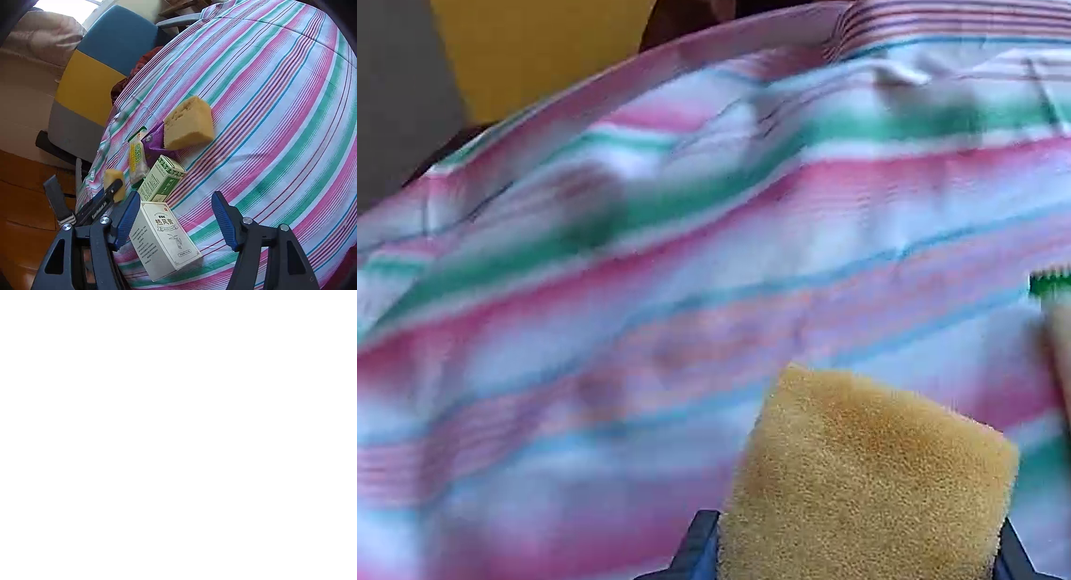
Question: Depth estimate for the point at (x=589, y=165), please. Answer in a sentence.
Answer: The photo places the point at (x=589, y=165) at a depth of 0.215m.

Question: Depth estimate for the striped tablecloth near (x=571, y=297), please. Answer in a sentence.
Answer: The photo places the striped tablecloth near (x=571, y=297) at a depth of 0.193m.

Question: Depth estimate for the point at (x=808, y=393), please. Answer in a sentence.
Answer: The photo places the point at (x=808, y=393) at a depth of 0.116m.

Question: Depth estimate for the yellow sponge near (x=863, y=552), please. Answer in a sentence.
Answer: The photo places the yellow sponge near (x=863, y=552) at a depth of 0.092m.

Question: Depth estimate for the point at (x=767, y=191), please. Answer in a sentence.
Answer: The photo places the point at (x=767, y=191) at a depth of 0.191m.

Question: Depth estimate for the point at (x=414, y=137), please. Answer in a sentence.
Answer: The photo places the point at (x=414, y=137) at a depth of 0.687m.

